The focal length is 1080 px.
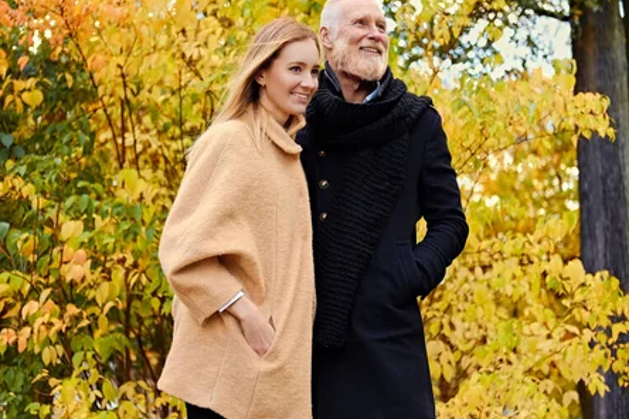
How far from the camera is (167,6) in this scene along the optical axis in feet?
15.0

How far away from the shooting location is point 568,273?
467cm

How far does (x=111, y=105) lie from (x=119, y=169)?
1.03 feet

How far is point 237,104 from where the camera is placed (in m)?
2.67

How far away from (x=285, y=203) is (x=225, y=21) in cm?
281

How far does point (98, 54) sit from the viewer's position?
4.74m

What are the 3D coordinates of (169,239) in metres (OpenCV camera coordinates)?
(-0.34, 0.07, 2.51)

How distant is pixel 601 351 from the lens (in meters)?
4.70

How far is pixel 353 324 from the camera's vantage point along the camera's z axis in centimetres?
271

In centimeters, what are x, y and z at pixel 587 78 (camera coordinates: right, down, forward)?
(273, -131, 1090)

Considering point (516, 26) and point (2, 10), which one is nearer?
point (2, 10)

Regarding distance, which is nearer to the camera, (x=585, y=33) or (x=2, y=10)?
(x=2, y=10)

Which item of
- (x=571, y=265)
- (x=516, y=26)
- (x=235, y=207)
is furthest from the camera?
(x=516, y=26)

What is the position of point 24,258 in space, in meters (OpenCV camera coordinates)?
(-1.27, 0.21, 4.72)

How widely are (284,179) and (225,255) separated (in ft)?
0.82

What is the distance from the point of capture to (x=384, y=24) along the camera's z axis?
2.88 m

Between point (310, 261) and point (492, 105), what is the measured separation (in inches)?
89.8

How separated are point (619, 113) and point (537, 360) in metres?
6.52

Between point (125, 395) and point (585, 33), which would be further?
point (585, 33)

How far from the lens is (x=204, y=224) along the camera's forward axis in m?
2.46

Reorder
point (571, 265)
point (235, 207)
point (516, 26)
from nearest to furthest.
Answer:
point (235, 207), point (571, 265), point (516, 26)

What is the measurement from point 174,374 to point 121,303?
2.00 metres

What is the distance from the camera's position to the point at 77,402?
4224 millimetres
